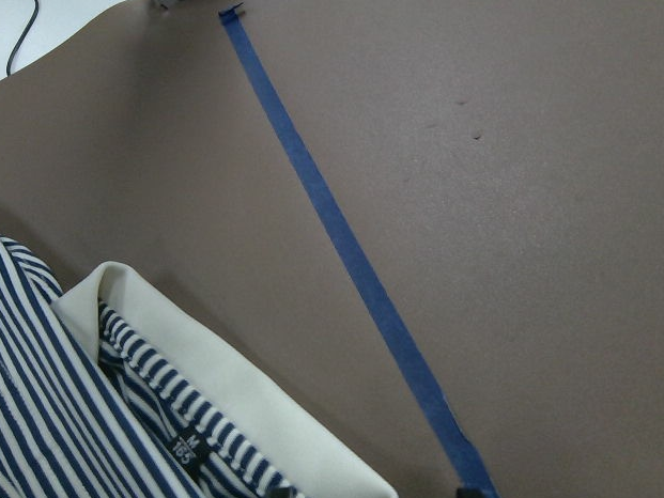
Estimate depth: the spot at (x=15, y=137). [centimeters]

~30.2 cm

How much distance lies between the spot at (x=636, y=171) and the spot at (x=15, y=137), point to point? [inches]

~13.2 in

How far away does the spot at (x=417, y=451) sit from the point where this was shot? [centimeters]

~17.5 cm

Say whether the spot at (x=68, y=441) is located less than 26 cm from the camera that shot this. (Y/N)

Y

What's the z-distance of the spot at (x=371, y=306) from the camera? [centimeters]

~20.1 cm

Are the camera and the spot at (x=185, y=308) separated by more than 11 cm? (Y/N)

Y

